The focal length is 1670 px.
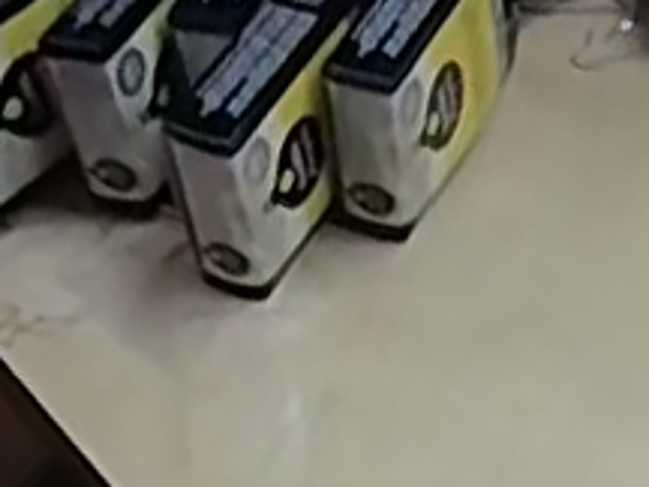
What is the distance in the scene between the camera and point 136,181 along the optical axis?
44.7 centimetres

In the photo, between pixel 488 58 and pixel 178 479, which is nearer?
pixel 178 479

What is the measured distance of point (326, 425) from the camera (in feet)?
1.31

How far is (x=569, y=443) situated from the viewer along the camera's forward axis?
389mm

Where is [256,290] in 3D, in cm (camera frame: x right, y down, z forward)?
(-1.7, 1.2, 42.9)

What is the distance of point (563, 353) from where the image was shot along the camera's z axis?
40.7cm

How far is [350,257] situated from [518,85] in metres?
0.08

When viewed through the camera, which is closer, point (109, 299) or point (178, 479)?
point (178, 479)

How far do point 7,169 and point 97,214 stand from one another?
0.086 feet

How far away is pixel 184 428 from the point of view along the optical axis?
15.97 inches

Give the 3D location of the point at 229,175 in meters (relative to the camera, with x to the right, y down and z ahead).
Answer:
(-0.022, -0.016, 0.396)

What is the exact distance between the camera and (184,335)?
0.42m

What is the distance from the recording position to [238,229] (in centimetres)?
41.0

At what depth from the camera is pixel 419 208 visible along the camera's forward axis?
0.43m

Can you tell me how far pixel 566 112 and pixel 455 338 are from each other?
86 mm

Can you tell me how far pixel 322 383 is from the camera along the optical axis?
40.8cm

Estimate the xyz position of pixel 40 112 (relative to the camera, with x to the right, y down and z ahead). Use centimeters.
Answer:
(-7.4, -3.4, 44.6)

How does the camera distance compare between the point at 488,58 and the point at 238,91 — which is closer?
the point at 238,91

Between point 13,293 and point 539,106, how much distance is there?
152 millimetres

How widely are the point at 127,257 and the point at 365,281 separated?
0.210 feet

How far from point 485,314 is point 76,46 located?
12.1 centimetres
